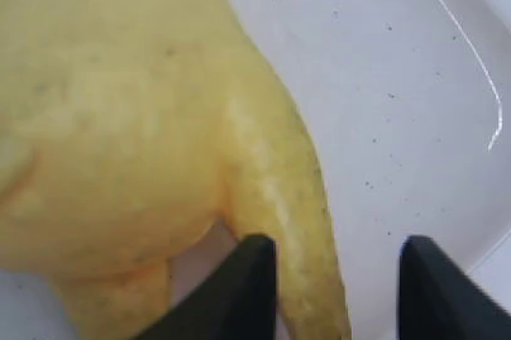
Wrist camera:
how far to strafe and how far to raise or lower to aim at the rubber chicken seen at (110,116)
I need it in mm. Tell me briefly.
Go 42 mm to the left and 37 mm up.
i need the depth for the rubber chicken seen at (110,116)
I need it in mm. Tell me briefly.
Roughly 115 mm from the viewpoint.
